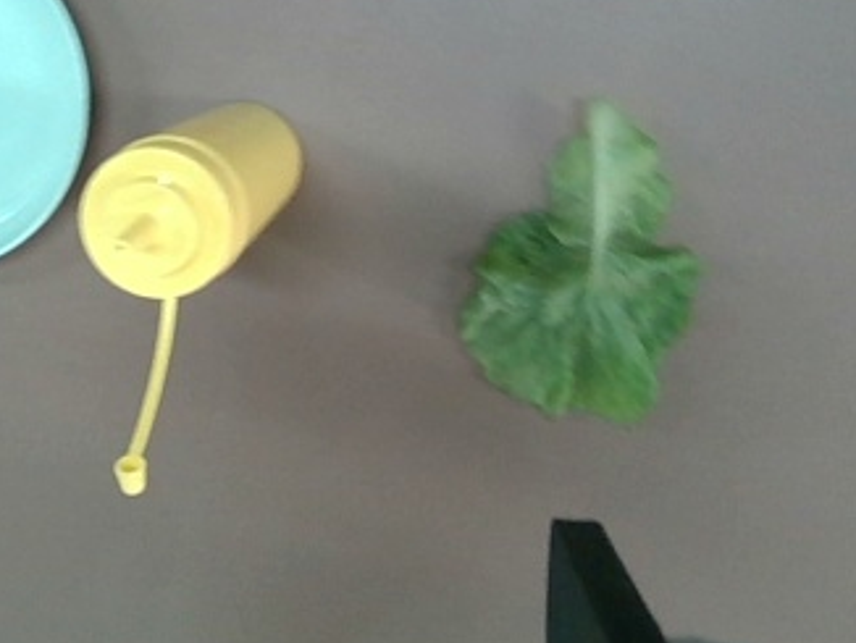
### The yellow squeeze bottle near <171, 211>: offset from the fingertips, in the hand frame?
About 4.6 cm left, 2.0 cm up and 22.7 cm forward.

### Is the green lettuce leaf near <578, 303> less than 17 cm away from the gripper tips or not? Yes or no?
no

